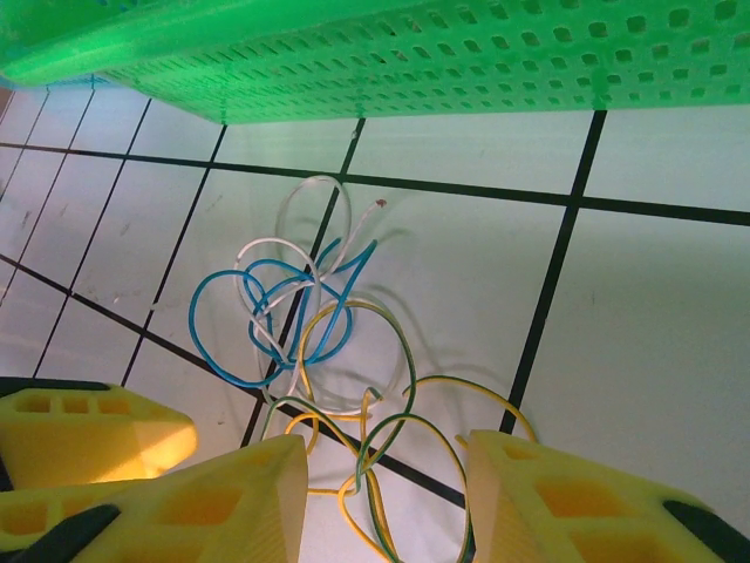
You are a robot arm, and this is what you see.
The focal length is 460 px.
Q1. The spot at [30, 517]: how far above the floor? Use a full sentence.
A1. Relative to the floor, the height of the spot at [30, 517] is 8.7 centimeters.

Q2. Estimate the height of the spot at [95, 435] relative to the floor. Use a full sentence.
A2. Measured up from the floor, the spot at [95, 435] is at 5.6 centimeters.

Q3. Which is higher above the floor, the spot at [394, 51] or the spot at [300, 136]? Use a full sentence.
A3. The one that's higher is the spot at [394, 51].

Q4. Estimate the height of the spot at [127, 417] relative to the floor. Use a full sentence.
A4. Relative to the floor, the height of the spot at [127, 417] is 4.8 centimeters.

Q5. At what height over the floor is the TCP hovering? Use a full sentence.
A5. The fingertips are 6.0 centimeters off the floor.

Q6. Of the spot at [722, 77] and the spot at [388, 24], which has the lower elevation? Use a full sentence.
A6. The one that's lower is the spot at [722, 77].

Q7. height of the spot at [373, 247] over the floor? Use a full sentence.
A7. Measured up from the floor, the spot at [373, 247] is at 0.0 centimeters.

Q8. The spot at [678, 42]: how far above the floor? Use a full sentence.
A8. Relative to the floor, the height of the spot at [678, 42] is 4.4 centimeters.

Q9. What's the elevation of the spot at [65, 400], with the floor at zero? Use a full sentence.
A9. Relative to the floor, the height of the spot at [65, 400] is 6.3 centimeters.

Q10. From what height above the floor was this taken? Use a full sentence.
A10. The lens's height over the floor is 14.6 centimeters.

